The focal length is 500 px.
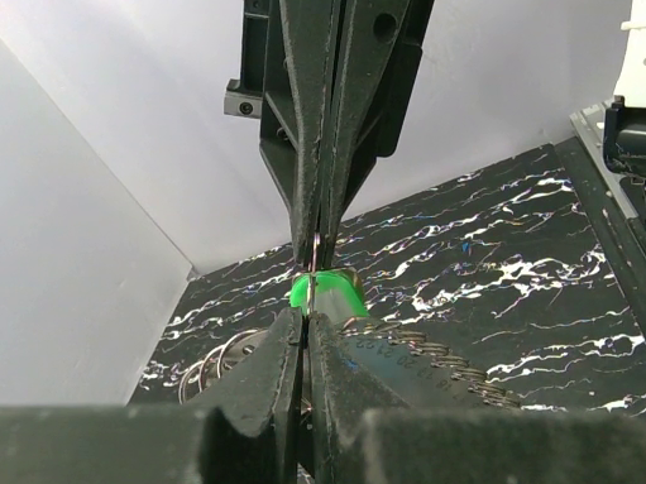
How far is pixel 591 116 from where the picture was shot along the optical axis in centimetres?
72.1

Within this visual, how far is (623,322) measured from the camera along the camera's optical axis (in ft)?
1.491

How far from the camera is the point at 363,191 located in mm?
855

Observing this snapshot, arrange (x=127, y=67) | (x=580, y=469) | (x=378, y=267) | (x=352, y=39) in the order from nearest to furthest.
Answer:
(x=580, y=469), (x=352, y=39), (x=378, y=267), (x=127, y=67)

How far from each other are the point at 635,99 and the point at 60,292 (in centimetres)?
76.8

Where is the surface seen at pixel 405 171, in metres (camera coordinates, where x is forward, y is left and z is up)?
(0.827, -0.135, 0.116)

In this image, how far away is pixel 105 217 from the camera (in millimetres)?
871

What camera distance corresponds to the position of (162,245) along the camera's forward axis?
98.4 cm

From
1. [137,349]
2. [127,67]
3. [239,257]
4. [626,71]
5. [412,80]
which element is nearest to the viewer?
[412,80]

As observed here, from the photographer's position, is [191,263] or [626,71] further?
[191,263]

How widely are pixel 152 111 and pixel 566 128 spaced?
0.656m

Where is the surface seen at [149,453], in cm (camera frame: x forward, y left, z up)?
(3.2, 1.2, -1.4)

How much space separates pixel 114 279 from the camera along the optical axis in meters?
0.847

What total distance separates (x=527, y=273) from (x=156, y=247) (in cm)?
69.0

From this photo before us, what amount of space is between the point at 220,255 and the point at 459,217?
0.507 metres

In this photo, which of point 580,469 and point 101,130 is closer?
point 580,469

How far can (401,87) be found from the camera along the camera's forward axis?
8.06 inches

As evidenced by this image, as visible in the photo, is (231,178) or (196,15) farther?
(231,178)

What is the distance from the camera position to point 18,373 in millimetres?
648

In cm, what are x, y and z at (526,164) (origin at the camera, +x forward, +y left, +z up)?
(72.0, -29.2, 11.0)

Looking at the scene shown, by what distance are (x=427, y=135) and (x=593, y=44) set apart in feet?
0.812

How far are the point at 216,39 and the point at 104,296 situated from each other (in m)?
0.450

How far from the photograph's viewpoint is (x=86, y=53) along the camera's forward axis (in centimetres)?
77.8
